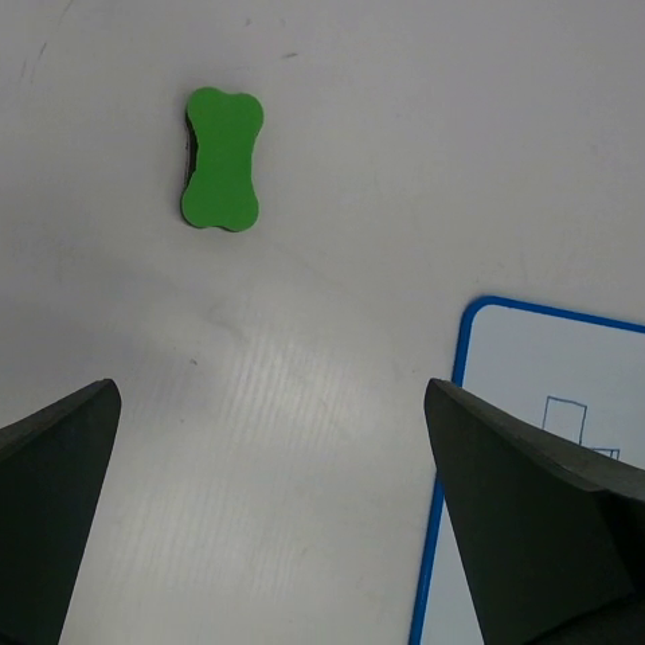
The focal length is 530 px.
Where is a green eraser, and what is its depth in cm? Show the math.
Pixel: (226, 121)
Edges: (219, 225), (226, 93)
Apparent span = √((226 - 219)² + (225 - 93)²) = 132 px
Physical span ≈ 6.9 cm
Distance from the camera = focal length × physical span / apparent span = 530 × 6.9 / 132 = 27.7 cm
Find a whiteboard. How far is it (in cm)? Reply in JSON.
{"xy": [605, 383], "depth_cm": 36.7}
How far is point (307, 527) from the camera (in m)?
0.313
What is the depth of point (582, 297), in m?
0.360
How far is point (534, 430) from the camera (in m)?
0.104
